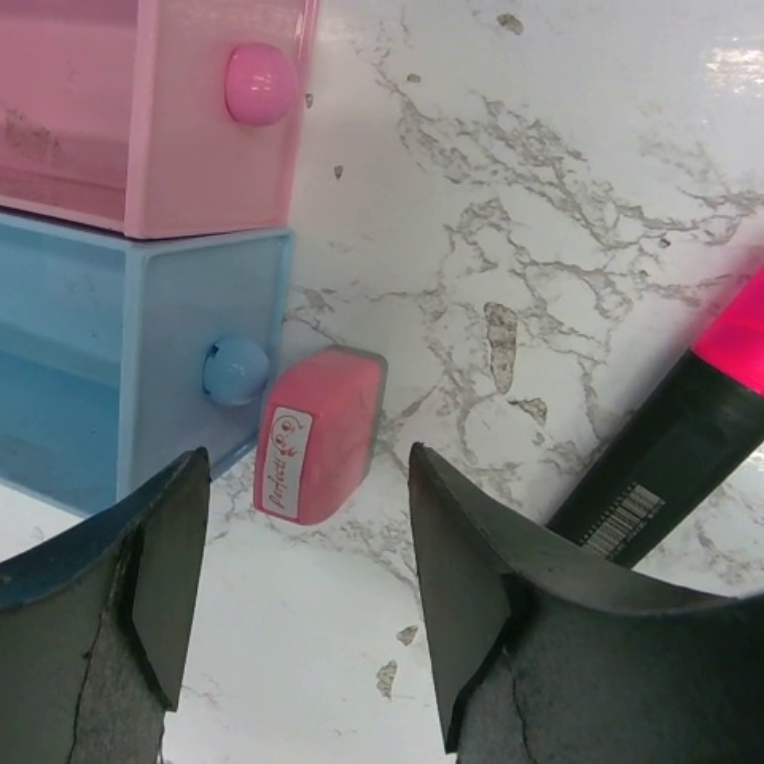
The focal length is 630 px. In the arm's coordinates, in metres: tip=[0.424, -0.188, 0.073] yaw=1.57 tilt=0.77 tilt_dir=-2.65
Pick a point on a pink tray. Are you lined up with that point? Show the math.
Pink tray: pixel (144, 120)
Spot straight below the gripper: (333, 443)
Error right in the image ~ -0.031 m
Error up in the image ~ 0.076 m
Image right, in the arm's axes = (cos(yaw), sin(yaw)) = (cos(1.57), sin(1.57)) = (0.001, 1.000)
Image up, in the arm's axes = (-sin(yaw), cos(yaw)) = (-1.000, 0.001)
Move = error right * image right + error up * image up = -0.031 * (0.001, 1.000) + 0.076 * (-1.000, 0.001) = (-0.076, -0.031) m
New position = tip + move = (0.424, -0.188) + (-0.076, -0.031) = (0.348, -0.219) m
Distance to move = sqrt((-0.076)**2 + (-0.031)**2) = 0.082 m
Lined up (within 0.02 m)? 0.082 >= 0.02, so no
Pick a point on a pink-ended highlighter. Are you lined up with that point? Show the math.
Pink-ended highlighter: pixel (739, 382)
Spot straight below the gripper: (333, 443)
Error right in the image ~ 0.093 m
Error up in the image ~ 0.018 m
Image right, in the arm's axes = (cos(yaw), sin(yaw)) = (cos(1.57), sin(1.57)) = (0.001, 1.000)
Image up, in the arm's axes = (-sin(yaw), cos(yaw)) = (-1.000, 0.001)
Move = error right * image right + error up * image up = 0.093 * (0.001, 1.000) + 0.018 * (-1.000, 0.001) = (-0.018, 0.093) m
New position = tip + move = (0.424, -0.188) + (-0.018, 0.093) = (0.406, -0.095) m
Distance to move = sqrt((-0.018)**2 + 0.093**2) = 0.095 m
Lined up (within 0.02 m)? 0.095 >= 0.02, so no
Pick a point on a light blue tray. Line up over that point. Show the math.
Light blue tray: pixel (31, 350)
Spot straight below the gripper: (333, 443)
Error right in the image ~ -0.143 m
Error up in the image ~ 0.010 m
Image right, in the arm's axes = (cos(yaw), sin(yaw)) = (cos(1.57), sin(1.57)) = (0.001, 1.000)
Image up, in the arm's axes = (-sin(yaw), cos(yaw)) = (-1.000, 0.001)
Move = error right * image right + error up * image up = -0.143 * (0.001, 1.000) + 0.010 * (-1.000, 0.001) = (-0.010, -0.143) m
New position = tip + move = (0.424, -0.188) + (-0.010, -0.143) = (0.414, -0.331) m
Distance to move = sqrt((-0.010)**2 + (-0.143)**2) = 0.143 m
Lined up to begin with (within 0.02 m)? 0.143 >= 0.02, so no
